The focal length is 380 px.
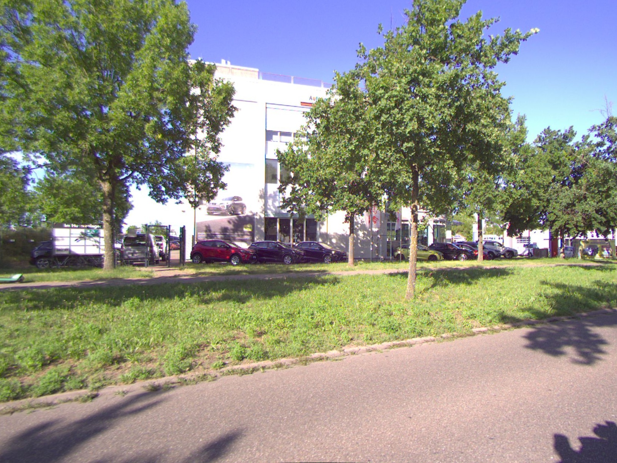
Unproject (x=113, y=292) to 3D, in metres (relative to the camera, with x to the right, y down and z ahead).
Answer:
(-4.84, 1.47, 9.64)

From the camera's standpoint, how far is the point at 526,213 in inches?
1243

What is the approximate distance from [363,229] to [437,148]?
878 inches

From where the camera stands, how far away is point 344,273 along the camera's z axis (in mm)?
15041

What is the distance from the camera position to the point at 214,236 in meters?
28.1

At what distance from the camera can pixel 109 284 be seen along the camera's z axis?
1092 cm

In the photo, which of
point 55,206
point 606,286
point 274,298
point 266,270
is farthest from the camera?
point 55,206

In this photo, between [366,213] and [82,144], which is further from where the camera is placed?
[366,213]

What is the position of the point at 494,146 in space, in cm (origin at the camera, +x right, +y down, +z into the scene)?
(543, -238, 1089)

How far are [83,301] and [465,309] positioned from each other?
27.0ft

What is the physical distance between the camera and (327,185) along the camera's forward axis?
21.7 metres

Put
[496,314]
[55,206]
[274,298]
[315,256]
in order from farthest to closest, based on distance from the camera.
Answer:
1. [55,206]
2. [315,256]
3. [274,298]
4. [496,314]

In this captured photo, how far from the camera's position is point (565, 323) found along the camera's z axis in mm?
7234

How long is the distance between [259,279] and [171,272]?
534 centimetres

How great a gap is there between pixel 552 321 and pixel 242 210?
2362cm

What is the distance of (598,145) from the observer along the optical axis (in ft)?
55.0

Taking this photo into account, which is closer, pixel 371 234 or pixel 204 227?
pixel 204 227

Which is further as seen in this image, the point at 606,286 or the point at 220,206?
the point at 220,206

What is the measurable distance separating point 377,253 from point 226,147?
47.2ft

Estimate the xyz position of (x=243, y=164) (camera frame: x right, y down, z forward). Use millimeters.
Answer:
(-4827, -4860, 28767)

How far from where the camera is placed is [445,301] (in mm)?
9331

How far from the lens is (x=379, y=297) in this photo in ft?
29.2

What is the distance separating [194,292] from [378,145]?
5.94m
